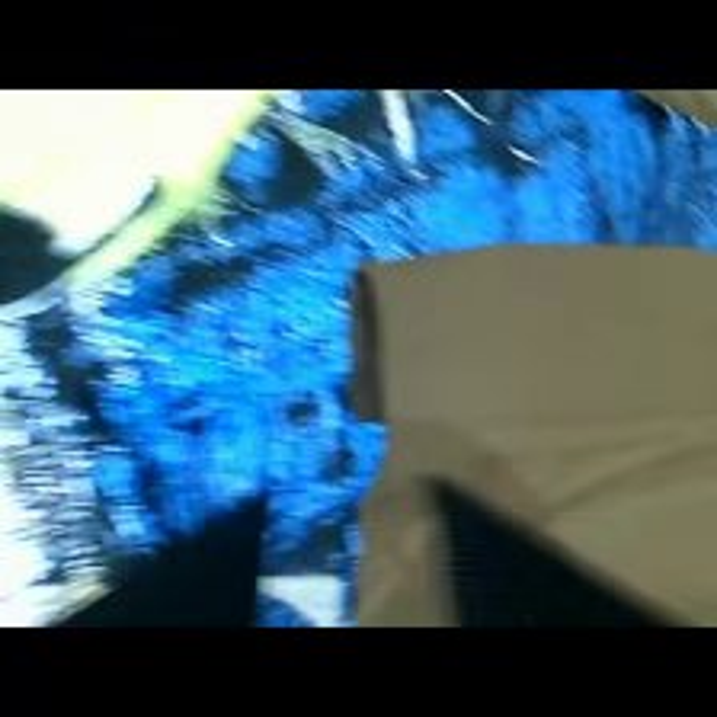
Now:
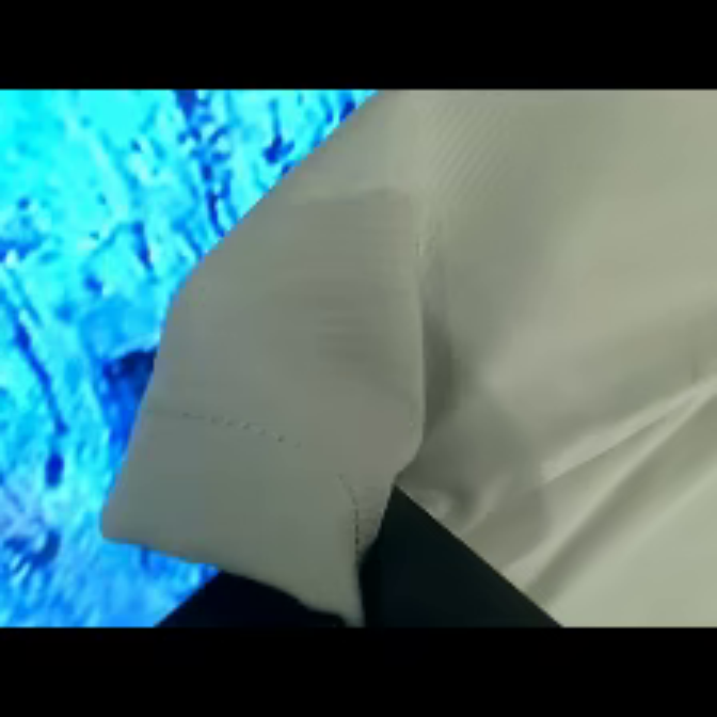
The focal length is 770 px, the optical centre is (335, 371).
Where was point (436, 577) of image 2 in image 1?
on the gripper
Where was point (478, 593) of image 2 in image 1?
on the gripper
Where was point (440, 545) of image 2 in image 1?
on the gripper
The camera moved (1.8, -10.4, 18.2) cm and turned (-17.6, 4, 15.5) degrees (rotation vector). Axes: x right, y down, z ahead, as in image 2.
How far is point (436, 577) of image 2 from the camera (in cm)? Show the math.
Match in image 1: it moves with the camera, so can't triangulate
Depth ≈ 11.2 cm
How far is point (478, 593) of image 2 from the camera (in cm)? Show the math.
Match in image 1: it moves with the camera, so can't triangulate
Depth ≈ 10.9 cm
